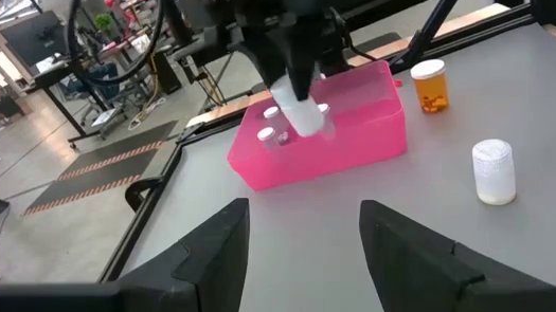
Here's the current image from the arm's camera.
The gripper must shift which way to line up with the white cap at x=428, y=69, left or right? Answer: The white cap at x=428, y=69? right.
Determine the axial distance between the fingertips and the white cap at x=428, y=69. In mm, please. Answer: Approx. 387 millimetres.
